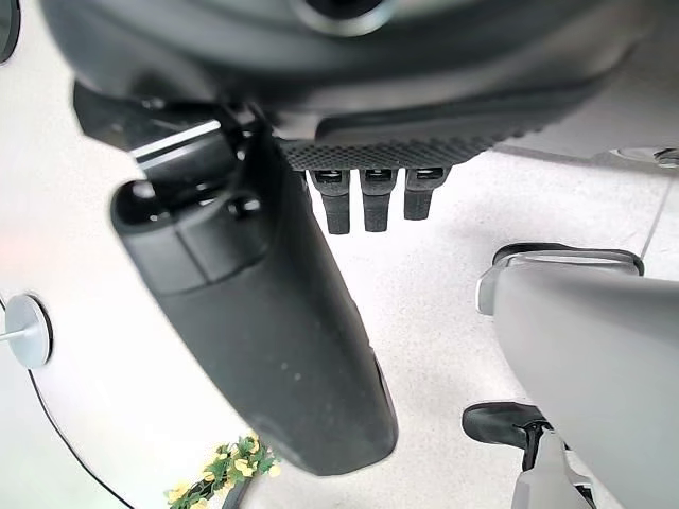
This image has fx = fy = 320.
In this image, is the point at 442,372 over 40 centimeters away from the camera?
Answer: yep
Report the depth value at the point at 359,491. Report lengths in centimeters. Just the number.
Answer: 66
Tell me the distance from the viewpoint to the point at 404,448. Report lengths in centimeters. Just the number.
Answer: 62
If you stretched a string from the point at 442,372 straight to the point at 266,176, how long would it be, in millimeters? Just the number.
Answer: 599
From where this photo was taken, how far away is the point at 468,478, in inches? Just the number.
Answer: 23
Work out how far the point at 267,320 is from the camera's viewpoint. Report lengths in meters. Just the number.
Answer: 0.06
